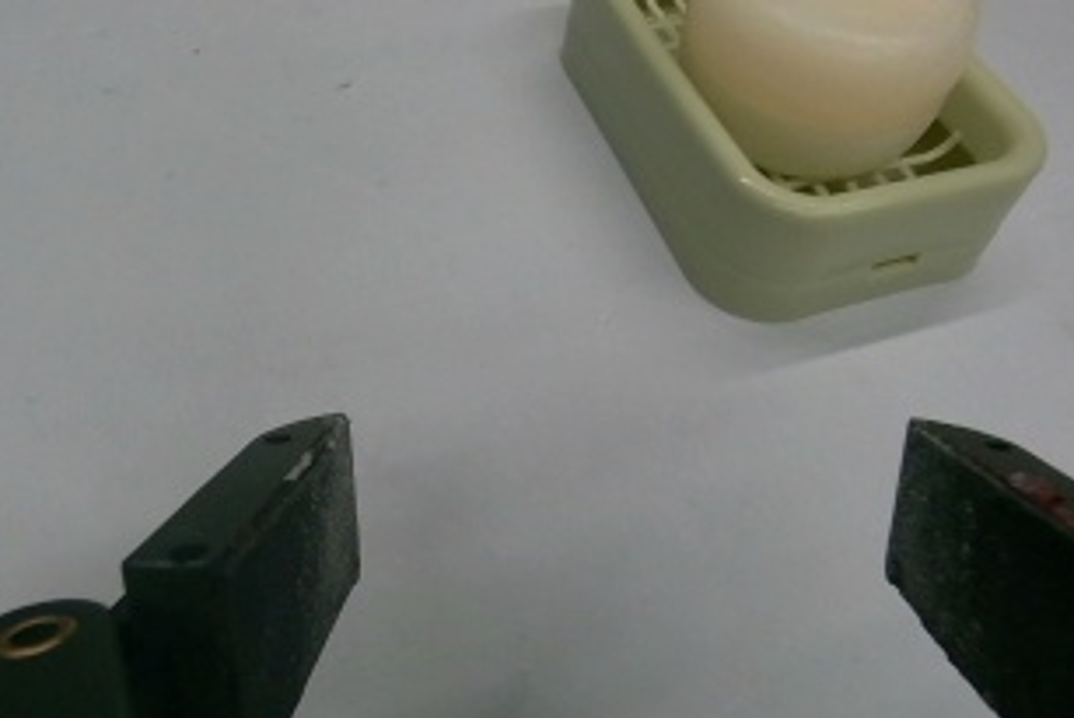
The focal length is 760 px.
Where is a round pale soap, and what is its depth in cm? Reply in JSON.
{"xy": [823, 78], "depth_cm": 16.3}
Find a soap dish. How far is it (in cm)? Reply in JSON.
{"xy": [788, 246], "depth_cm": 16.5}
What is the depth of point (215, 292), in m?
0.173
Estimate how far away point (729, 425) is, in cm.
16.7
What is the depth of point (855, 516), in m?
0.159
